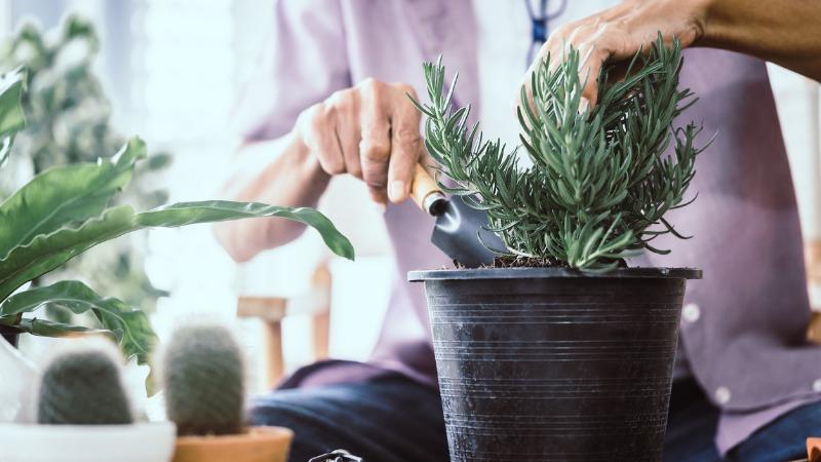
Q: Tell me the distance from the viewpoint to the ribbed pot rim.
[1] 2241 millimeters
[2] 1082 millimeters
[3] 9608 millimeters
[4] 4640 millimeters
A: 2
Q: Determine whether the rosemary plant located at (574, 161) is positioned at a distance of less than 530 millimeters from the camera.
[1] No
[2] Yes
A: 1
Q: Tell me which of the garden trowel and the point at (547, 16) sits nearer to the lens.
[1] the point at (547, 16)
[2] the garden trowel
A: 2
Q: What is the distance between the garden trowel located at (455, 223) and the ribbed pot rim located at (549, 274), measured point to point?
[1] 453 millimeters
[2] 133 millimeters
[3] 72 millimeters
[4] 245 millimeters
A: 4
